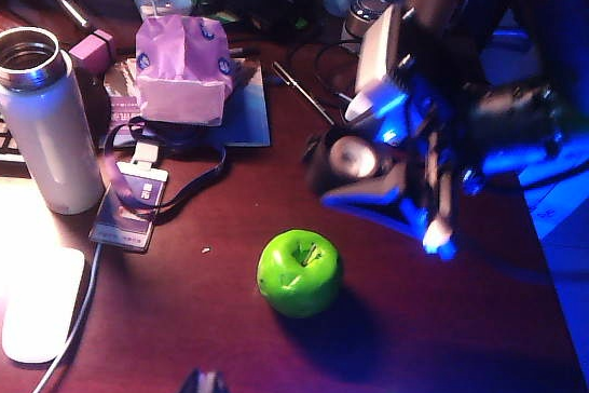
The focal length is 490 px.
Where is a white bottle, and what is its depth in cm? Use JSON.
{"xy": [43, 122], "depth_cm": 42.1}
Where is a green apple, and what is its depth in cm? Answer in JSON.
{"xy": [299, 271], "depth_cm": 44.0}
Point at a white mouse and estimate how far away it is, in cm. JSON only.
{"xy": [41, 302], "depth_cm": 46.3}
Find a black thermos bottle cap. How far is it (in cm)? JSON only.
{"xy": [352, 154], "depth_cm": 39.2}
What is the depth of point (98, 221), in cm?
52.4
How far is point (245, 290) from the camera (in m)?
0.499
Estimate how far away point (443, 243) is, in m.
0.315
